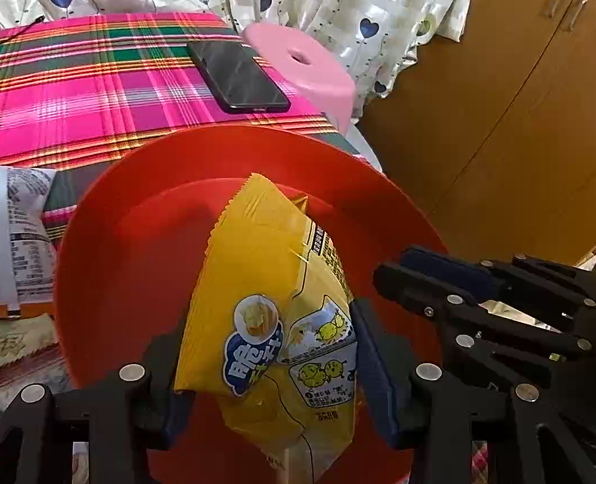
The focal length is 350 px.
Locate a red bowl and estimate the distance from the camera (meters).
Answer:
[122,244], 0.185 meters

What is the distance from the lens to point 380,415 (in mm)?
78

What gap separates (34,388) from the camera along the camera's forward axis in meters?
0.060

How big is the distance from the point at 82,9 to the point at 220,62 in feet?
1.065

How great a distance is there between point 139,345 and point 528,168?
883 mm

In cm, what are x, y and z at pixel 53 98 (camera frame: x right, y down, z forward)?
(-22.8, -13.1, 24.5)

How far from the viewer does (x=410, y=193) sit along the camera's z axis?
1.016 metres

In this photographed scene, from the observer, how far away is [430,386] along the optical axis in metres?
0.074

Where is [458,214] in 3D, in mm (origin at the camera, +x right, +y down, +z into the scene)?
(457, -70, 909)

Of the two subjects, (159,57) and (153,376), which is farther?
(159,57)

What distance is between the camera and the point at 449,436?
5.8cm

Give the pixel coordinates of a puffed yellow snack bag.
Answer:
(261,290)

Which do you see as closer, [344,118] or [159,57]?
[159,57]

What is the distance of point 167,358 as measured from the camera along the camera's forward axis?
83mm

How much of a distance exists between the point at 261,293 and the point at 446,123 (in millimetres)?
930

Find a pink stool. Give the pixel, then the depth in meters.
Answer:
[302,60], 0.607 meters

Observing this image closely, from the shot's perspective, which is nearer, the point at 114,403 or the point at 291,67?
the point at 114,403

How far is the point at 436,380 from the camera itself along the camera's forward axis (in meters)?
0.076

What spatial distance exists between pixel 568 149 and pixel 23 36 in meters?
1.055

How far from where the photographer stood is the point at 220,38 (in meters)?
0.424

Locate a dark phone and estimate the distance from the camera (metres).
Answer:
(237, 77), 0.344 metres

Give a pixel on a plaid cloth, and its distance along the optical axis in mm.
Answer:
[23,92], 236 mm
